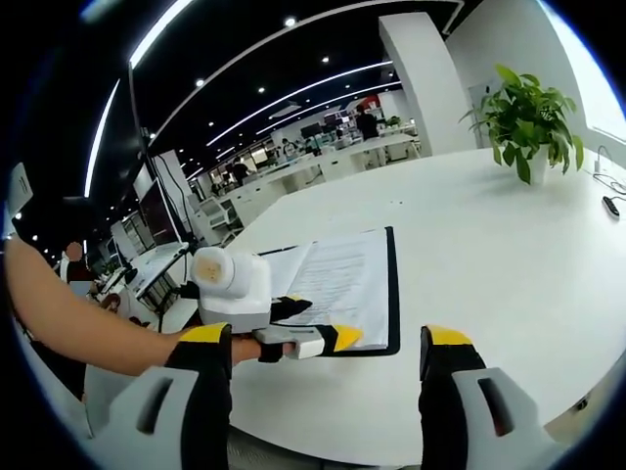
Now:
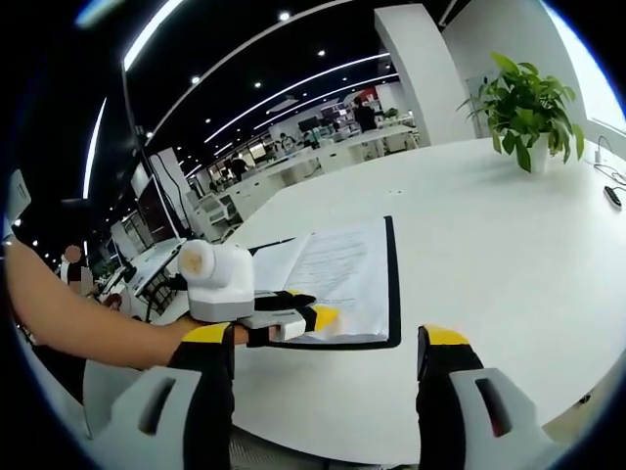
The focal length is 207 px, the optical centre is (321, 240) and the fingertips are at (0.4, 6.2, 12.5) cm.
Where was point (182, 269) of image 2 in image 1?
[196, 277]
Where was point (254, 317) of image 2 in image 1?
[268, 330]
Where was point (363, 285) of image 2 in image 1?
[364, 295]
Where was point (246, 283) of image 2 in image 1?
[264, 294]
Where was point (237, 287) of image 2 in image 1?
[254, 298]
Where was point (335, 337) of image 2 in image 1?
[338, 345]
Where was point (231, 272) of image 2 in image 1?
[249, 282]
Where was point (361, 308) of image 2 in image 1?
[362, 317]
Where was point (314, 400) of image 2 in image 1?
[318, 406]
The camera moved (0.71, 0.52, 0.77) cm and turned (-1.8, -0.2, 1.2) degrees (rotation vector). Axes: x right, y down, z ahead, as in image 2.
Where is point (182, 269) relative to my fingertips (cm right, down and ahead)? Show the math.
Same point in image 1: (196, 277)
Lens distortion: too large to triangulate
Depth ≈ 15.1 cm
Right of the camera ≈ -12.2 cm
Down from the camera ≈ 2.6 cm
Offset = (right, down, depth) - fingertips = (-12.2, 2.6, 15.1) - (0.4, 6.2, 12.5) = (-12.6, -3.6, 2.6) cm
Between the fingers? no
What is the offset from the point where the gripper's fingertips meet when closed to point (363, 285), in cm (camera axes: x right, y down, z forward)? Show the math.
Same point in image 1: (364, 295)
Lens distortion: small
Corrected for the turn = (364, 295) rotated by (1.8, 0.2, -1.2) degrees = (365, 287)
Shift in x = 365 - 363 = 2 px, too small to triangulate
Depth ≈ 29.4 cm
Right of the camera ≈ 6.2 cm
Down from the camera ≈ 6.6 cm
Offset = (right, down, depth) - fingertips = (6.2, 6.6, 29.4) - (0.4, 6.2, 12.5) = (5.8, 0.4, 16.9) cm
Between the fingers? no
